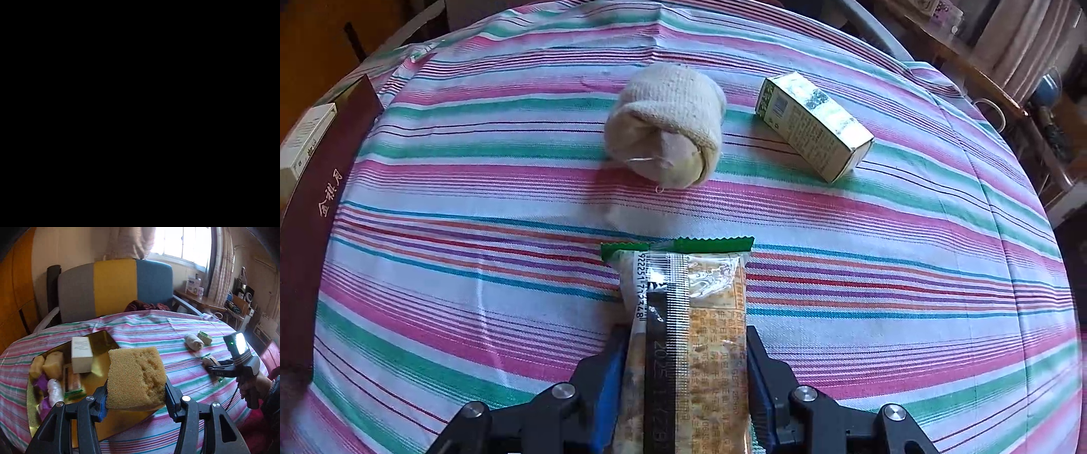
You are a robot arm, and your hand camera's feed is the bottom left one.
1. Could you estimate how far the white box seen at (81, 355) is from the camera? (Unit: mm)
~222 millimetres.
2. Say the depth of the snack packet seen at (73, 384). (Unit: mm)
~211 millimetres.
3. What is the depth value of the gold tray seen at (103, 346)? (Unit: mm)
~341 millimetres.
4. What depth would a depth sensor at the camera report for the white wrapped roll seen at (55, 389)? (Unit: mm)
~181 millimetres.
